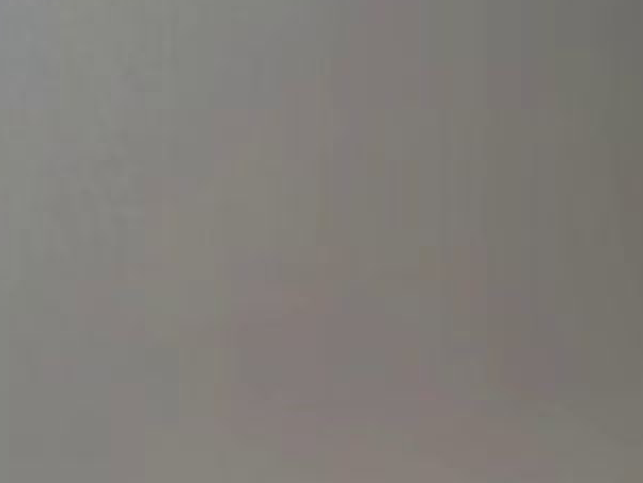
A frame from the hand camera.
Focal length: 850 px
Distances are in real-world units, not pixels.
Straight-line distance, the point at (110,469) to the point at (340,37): twenty centimetres.
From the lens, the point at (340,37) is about thirty-seven centimetres away.
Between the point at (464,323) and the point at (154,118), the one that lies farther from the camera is the point at (464,323).
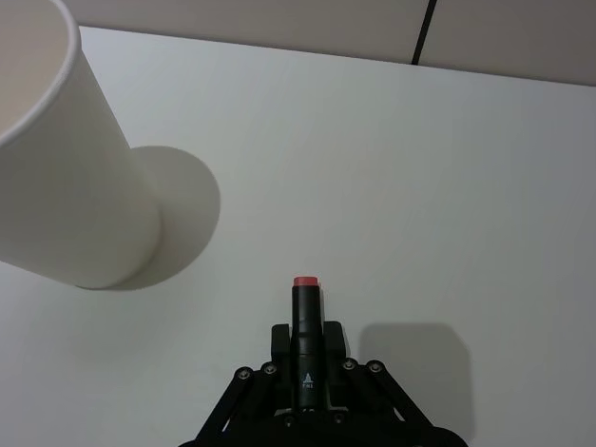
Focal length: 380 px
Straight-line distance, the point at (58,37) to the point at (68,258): eight centimetres.
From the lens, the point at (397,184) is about twenty centimetres away.
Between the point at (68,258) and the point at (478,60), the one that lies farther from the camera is the point at (478,60).
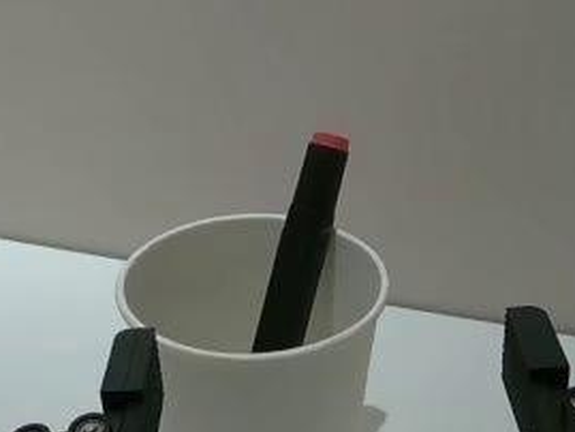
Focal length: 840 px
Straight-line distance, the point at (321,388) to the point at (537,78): twenty centimetres.
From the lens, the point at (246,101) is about forty-three centimetres away.
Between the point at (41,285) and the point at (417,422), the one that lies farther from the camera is the point at (41,285).
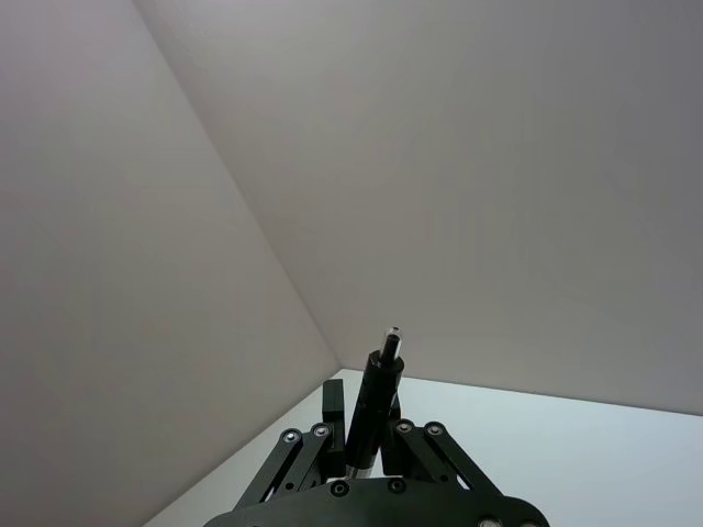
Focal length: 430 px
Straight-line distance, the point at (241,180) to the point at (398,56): forty-three centimetres.
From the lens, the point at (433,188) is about forty-five centimetres away.
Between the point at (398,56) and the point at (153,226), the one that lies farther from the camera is the point at (153,226).
